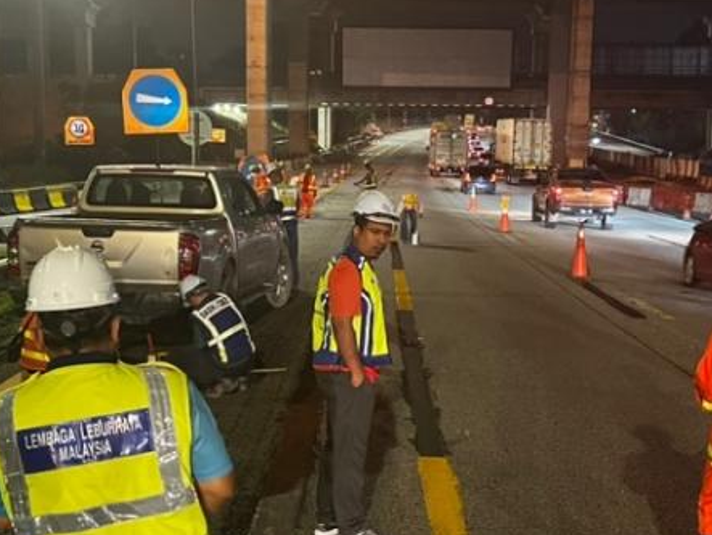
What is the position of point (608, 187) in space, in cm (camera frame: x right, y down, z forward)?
(788, -251, 3231)

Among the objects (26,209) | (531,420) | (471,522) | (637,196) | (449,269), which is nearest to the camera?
(471,522)

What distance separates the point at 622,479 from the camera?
6.64 m

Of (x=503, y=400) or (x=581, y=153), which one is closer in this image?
(x=503, y=400)

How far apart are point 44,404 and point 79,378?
11 cm

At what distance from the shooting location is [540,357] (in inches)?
419

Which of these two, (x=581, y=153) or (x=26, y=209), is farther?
(x=581, y=153)

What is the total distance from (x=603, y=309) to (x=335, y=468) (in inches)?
364

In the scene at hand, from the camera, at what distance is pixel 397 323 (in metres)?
12.6

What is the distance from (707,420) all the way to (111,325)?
6418 millimetres

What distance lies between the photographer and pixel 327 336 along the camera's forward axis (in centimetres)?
535

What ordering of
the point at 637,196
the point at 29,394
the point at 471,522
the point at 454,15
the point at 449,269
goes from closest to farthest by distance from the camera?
the point at 29,394, the point at 471,522, the point at 449,269, the point at 637,196, the point at 454,15

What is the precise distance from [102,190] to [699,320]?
7.71 m

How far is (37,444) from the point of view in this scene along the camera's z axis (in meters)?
2.60

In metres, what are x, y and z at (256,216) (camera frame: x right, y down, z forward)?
(-1.24, -0.64, 12.90)

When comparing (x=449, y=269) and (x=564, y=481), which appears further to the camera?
(x=449, y=269)

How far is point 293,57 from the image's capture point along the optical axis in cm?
7436

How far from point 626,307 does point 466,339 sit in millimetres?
3580

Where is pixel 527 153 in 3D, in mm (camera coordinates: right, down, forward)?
(9697, -6442, 58344)

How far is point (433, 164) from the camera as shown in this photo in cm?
7558

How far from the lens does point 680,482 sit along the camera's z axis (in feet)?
21.5

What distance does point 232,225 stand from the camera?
38.7 feet

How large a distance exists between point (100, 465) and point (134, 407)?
6.5 inches
